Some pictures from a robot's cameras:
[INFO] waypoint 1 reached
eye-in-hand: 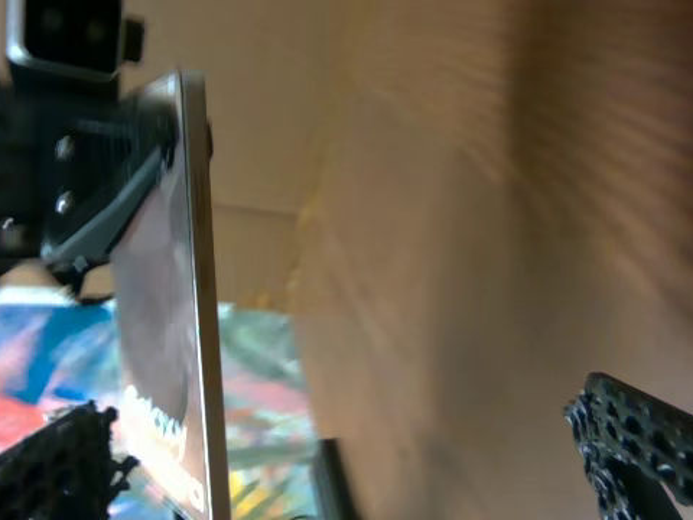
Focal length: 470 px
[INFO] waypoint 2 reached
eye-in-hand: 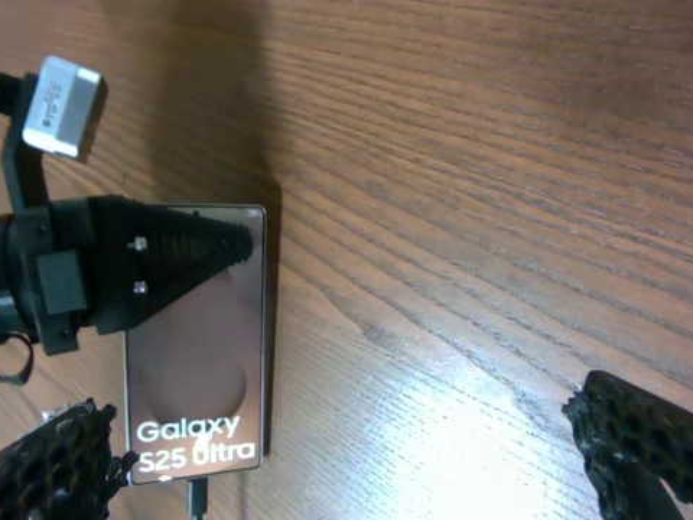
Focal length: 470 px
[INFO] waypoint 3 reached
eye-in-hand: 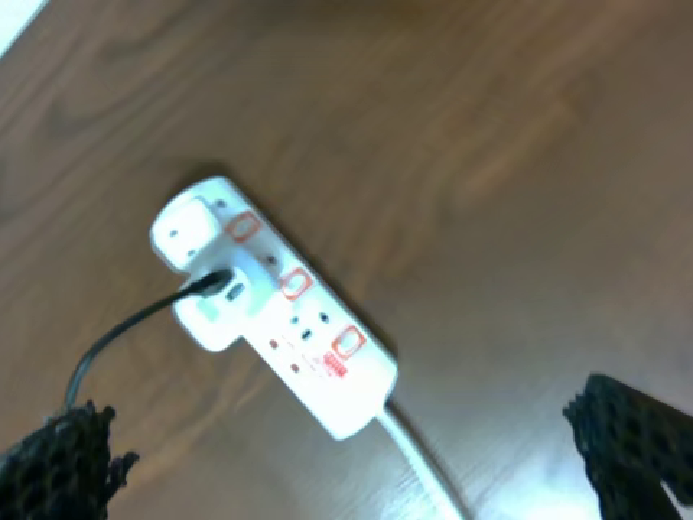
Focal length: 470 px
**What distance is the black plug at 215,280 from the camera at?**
Approximately 28.8 centimetres.

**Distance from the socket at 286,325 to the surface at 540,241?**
Somewhere around 18.2 centimetres.

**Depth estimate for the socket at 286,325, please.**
Approximately 32.2 centimetres.

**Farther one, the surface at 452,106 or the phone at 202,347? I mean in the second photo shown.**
Probably the phone at 202,347.

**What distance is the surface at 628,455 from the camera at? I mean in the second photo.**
Estimated at 7.1 centimetres.

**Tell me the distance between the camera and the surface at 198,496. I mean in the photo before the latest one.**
It's roughly 29.6 centimetres from the lens.

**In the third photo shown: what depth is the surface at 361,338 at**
32.0 centimetres.

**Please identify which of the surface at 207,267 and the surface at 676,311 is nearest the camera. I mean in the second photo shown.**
The surface at 676,311 is nearer the lens.

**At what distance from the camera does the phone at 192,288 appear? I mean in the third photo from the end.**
Somewhere near 14.9 centimetres.

